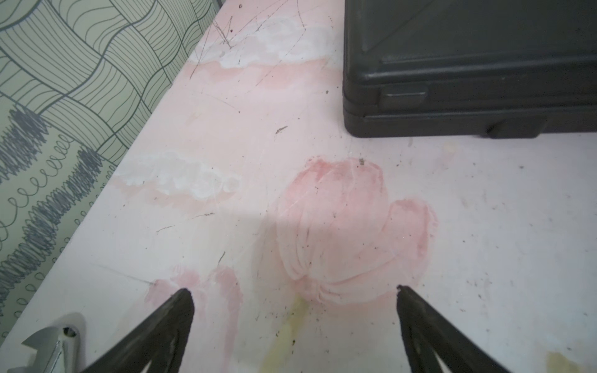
What distance is pixel (219, 353) from the camera at (inches)?
=> It's roughly 5.3 inches from the lens.
the depth at pixel (65, 339) (inches)?
=> It's 5.8 inches away.
please estimate depth for pixel (477, 146)
[inches]
=> Pixel (477, 146) sits about 6.3 inches away.
Please tell me the depth of pixel (294, 289) as seen from the camera. [inches]
=> 5.6 inches or so.
I'd like the distance from the camera to pixel (176, 249). [inches]
=> I'd say 6.8 inches.
Let me check the distance from pixel (328, 32) to pixel (294, 289). [inches]
=> I'd say 10.9 inches.
Could you estimate how far pixel (259, 134) is from the camera (inches)?
=> Somewhere near 8.3 inches.
How much distance separates the camera from pixel (328, 32) (inches)?
=> I'd say 10.4 inches.
